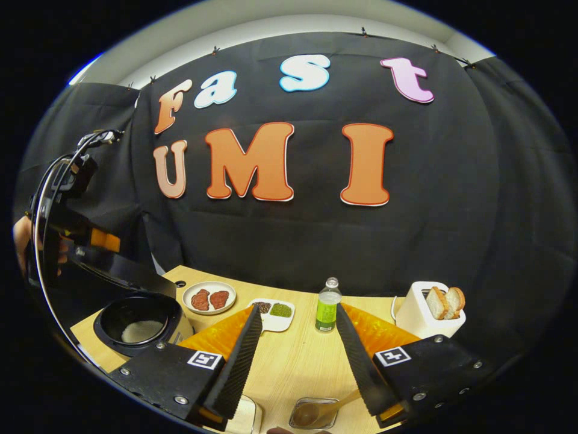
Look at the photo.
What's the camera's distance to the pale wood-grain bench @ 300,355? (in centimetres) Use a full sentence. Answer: The depth at the pale wood-grain bench @ 300,355 is 34.4 centimetres.
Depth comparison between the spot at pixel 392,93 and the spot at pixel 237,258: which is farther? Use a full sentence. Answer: Comparing the spot at pixel 237,258 and the spot at pixel 392,93, the more distant object is the spot at pixel 237,258.
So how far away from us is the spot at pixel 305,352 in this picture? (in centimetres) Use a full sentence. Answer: The spot at pixel 305,352 sits 35.4 centimetres from the camera.
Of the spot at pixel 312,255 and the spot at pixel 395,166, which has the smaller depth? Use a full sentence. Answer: Between the spot at pixel 312,255 and the spot at pixel 395,166, the lens is nearest to the spot at pixel 395,166.
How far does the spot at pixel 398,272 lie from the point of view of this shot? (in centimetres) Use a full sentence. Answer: The depth of the spot at pixel 398,272 is 56.8 centimetres.
